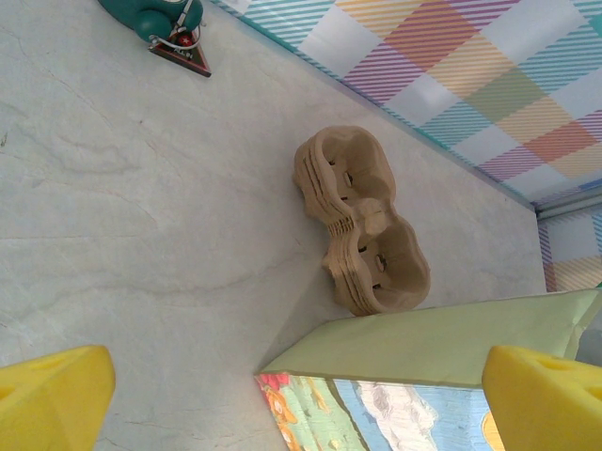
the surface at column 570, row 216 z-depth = 814 millimeters
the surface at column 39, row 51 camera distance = 335 millimeters
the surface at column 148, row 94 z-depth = 382 millimeters
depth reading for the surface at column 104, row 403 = 91 millimeters
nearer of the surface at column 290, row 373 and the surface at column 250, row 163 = The surface at column 290, row 373
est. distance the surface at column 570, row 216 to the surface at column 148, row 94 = 887 millimeters
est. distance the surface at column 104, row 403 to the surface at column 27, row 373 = 23 millimeters
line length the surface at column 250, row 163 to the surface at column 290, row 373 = 234 millimeters
